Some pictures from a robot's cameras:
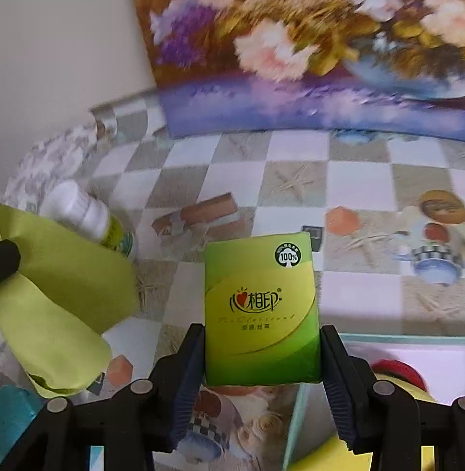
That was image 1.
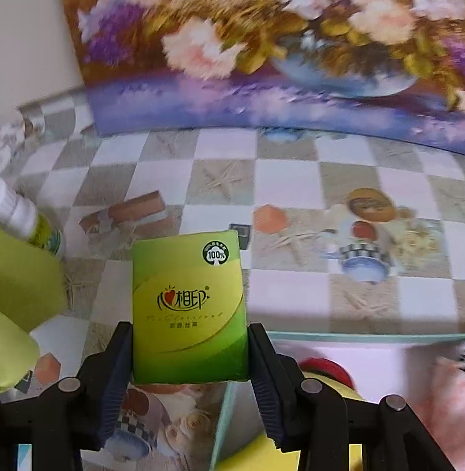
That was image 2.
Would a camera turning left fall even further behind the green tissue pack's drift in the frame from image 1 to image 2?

no

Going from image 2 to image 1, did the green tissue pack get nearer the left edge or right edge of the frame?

right edge

